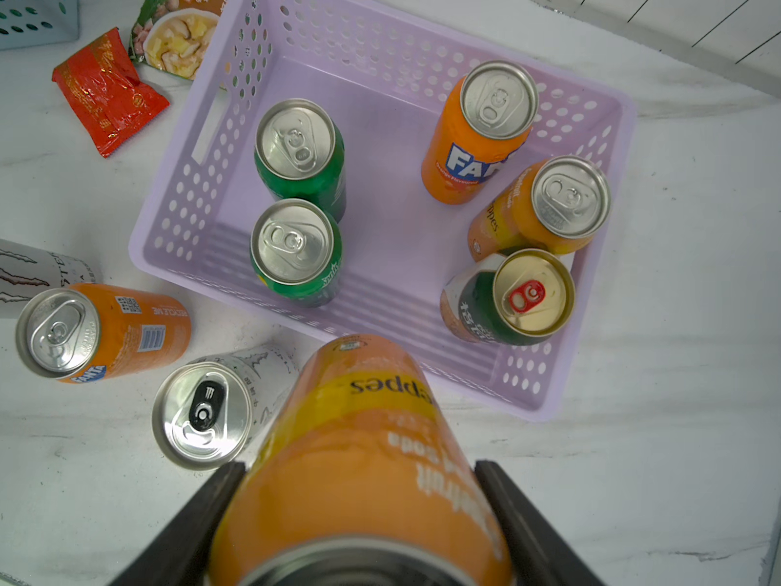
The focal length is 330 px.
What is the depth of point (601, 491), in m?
0.314
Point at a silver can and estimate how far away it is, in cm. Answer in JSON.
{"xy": [220, 397], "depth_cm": 18.0}
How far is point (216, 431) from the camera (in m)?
0.177
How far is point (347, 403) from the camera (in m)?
0.081
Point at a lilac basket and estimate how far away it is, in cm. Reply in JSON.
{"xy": [354, 55], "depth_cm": 31.5}
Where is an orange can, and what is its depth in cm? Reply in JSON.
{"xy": [490, 108], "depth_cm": 22.9}
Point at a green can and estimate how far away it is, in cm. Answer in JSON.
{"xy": [298, 145], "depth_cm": 22.6}
